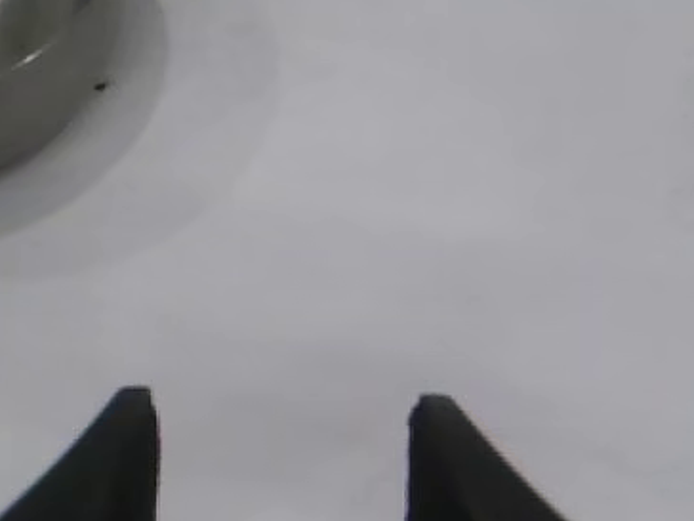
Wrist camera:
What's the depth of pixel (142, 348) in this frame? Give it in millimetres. Roughly 299 millimetres.
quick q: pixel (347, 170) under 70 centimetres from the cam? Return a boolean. True
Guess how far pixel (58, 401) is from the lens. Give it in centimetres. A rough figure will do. Roughly 29 centimetres.
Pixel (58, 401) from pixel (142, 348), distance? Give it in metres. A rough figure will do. Roughly 0.03 metres.
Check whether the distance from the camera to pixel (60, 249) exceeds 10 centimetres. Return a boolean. True
